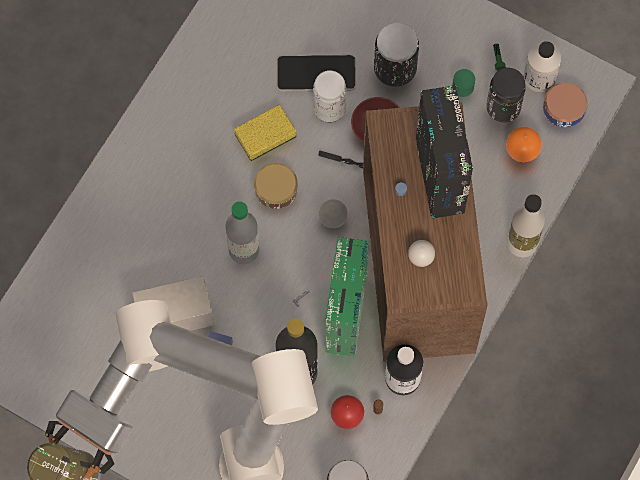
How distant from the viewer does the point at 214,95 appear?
165.88 inches

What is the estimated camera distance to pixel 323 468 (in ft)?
13.011

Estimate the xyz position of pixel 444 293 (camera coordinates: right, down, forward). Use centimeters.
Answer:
(22.1, 9.5, 375.3)

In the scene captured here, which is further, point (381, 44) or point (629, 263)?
point (629, 263)

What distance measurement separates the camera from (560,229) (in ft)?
16.363

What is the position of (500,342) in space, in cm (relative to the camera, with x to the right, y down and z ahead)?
(41.8, 23.7, 489.7)

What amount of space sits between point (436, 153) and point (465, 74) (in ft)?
2.048

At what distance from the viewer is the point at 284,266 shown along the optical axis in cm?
409.6

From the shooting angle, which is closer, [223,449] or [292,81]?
[223,449]

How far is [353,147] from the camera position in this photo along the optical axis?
4.176m

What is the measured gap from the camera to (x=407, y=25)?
162.16 inches

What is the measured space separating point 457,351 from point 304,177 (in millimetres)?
465

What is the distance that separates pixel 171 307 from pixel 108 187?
0.315 metres

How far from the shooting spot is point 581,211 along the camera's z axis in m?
5.002

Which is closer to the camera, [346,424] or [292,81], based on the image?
[346,424]

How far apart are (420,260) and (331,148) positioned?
0.517m

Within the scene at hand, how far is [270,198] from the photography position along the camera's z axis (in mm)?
4104
